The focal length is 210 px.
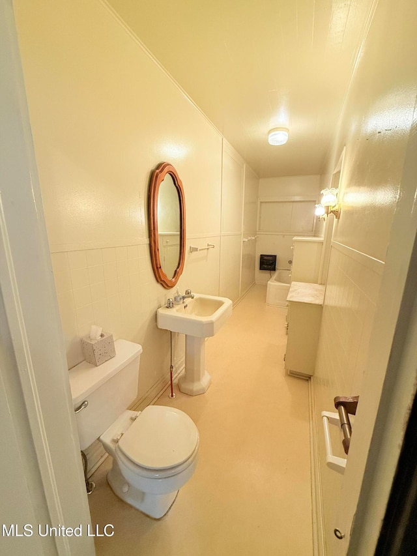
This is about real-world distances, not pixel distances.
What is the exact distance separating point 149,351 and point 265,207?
4.33 meters

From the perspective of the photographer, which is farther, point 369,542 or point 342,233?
point 342,233

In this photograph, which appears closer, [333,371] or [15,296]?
[15,296]

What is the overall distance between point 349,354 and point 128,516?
1.36 metres

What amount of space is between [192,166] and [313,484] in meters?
2.54

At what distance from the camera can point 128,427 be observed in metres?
1.14

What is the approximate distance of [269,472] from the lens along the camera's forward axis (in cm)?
127

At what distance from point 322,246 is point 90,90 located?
2729 mm

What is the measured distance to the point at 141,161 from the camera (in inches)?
55.4

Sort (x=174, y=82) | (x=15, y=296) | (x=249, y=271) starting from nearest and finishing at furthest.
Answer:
1. (x=15, y=296)
2. (x=174, y=82)
3. (x=249, y=271)

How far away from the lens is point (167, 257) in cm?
176

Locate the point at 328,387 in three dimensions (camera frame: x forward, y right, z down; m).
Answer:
(1.23, 0.70, 0.64)

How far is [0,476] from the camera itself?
43cm

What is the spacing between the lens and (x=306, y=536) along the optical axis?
3.32 ft

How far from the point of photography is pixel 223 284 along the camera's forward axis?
10.2ft

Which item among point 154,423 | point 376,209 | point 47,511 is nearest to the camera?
point 47,511

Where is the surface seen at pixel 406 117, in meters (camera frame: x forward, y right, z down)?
(0.51, 0.49, -0.40)

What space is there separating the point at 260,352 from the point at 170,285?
143cm

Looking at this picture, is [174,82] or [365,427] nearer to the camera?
[365,427]

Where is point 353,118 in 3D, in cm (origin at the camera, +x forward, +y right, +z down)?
(134, 93, -102)

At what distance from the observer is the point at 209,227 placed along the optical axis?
252 cm

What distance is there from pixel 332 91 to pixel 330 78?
18 cm

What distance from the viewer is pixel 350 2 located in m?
1.06
